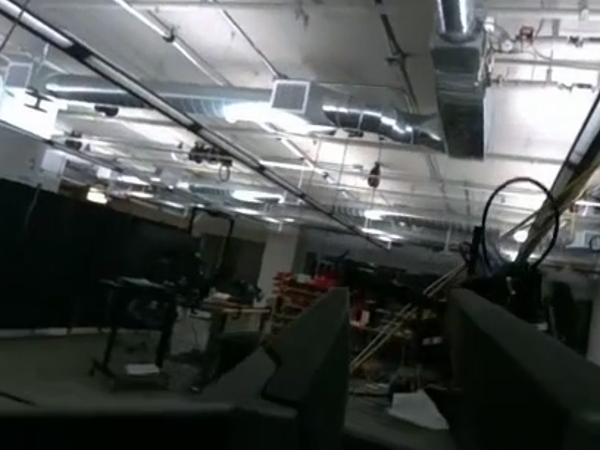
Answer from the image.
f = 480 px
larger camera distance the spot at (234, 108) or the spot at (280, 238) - the spot at (280, 238)
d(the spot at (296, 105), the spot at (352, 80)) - 0.52 metres
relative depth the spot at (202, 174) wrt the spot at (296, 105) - 1.70 metres
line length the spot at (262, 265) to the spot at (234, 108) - 1.75 metres
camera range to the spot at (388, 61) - 3.56 metres
